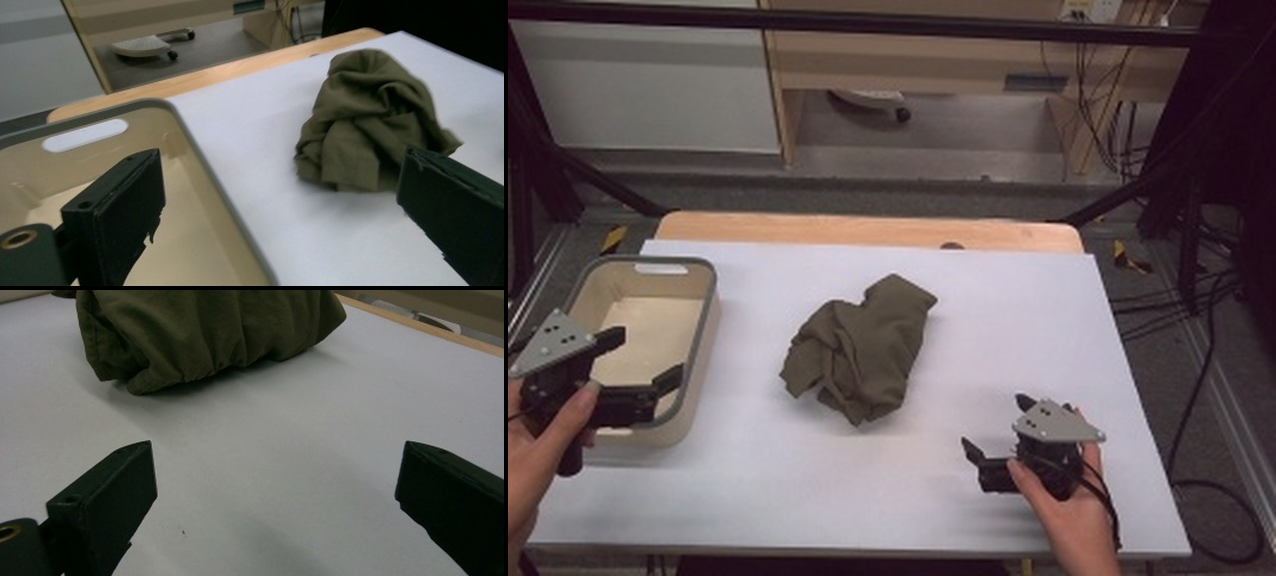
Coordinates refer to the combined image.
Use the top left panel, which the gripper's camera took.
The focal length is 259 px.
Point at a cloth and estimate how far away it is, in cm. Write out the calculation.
Location: (368, 126)
Opposite edges: (297, 168), (423, 84)
Size in pixels = √((423 - 297)² + (168 - 84)²) = 151 px
Real size ≈ 15.9 cm
Depth = focal length · real size / size in pixels = 259 · 15.9 / 151 = 27.3 cm
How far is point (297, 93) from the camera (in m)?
0.460
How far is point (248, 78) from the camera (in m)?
0.495
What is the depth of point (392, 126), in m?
0.267
